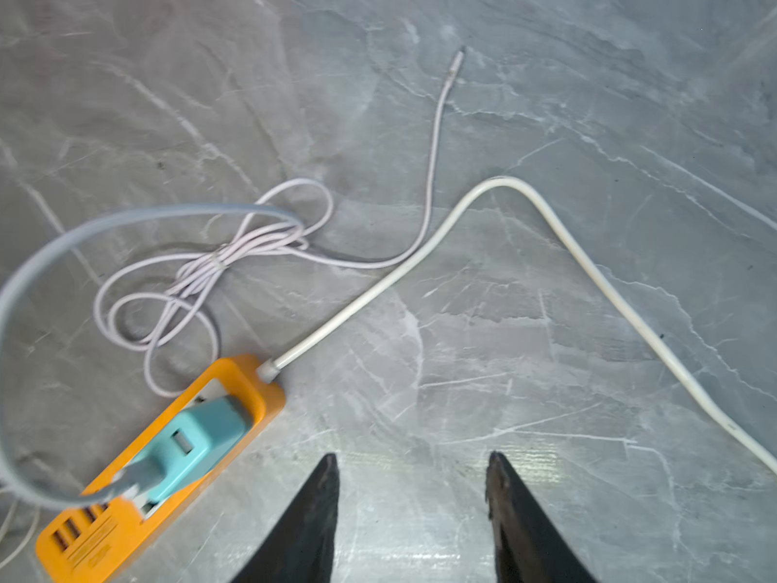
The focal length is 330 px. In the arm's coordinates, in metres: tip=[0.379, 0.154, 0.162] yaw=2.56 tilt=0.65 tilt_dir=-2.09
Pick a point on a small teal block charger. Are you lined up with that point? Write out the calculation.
Small teal block charger: pixel (194, 439)
Where the gripper would land if lowered vertically: (423, 398)
Offset right in the picture ~ -0.118 m
Offset up in the picture ~ -0.012 m
Picture right, in the arm's axes = (cos(yaw), sin(yaw)) = (cos(2.56), sin(2.56)) = (-0.836, 0.549)
Picture up, in the arm's axes = (-sin(yaw), cos(yaw)) = (-0.549, -0.836)
Move = offset right * picture right + offset up * picture up = -0.118 * (-0.836, 0.549) + (-0.012) * (-0.549, -0.836) = (0.105, -0.055) m
Target = tip + move = (0.379, 0.154) + (0.105, -0.055) = (0.484, 0.099) m
Length of the move = sqrt(0.105**2 + (-0.055)**2) = 0.119 m
Lined up (within 0.02 m)? 0.119 >= 0.02, so no
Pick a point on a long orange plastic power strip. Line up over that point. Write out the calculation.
Long orange plastic power strip: pixel (255, 399)
Where the gripper would land if lowered vertically: (423, 398)
Offset right in the picture ~ -0.110 m
Offset up in the picture ~ 0.001 m
Picture right, in the arm's axes = (cos(yaw), sin(yaw)) = (cos(2.56), sin(2.56)) = (-0.836, 0.549)
Picture up, in the arm's axes = (-sin(yaw), cos(yaw)) = (-0.549, -0.836)
Move = offset right * picture right + offset up * picture up = -0.110 * (-0.836, 0.549) + 0.001 * (-0.549, -0.836) = (0.091, -0.061) m
Target = tip + move = (0.379, 0.154) + (0.091, -0.061) = (0.470, 0.093) m
Length of the move = sqrt(0.091**2 + (-0.061)**2) = 0.110 m
Lined up before the move (within 0.02 m)? 0.110 >= 0.02, so no
